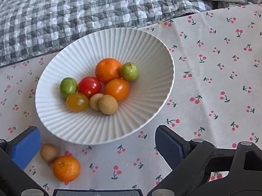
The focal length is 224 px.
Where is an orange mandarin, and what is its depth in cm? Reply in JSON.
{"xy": [107, 70], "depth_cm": 33.5}
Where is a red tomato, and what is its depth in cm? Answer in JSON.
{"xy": [89, 87], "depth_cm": 33.2}
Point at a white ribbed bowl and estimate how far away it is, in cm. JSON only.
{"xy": [98, 126], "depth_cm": 29.3}
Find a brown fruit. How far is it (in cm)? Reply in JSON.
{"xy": [48, 152], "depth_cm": 29.6}
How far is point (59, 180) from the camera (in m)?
0.283
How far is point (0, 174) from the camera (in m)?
0.065
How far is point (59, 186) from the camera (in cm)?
27.6
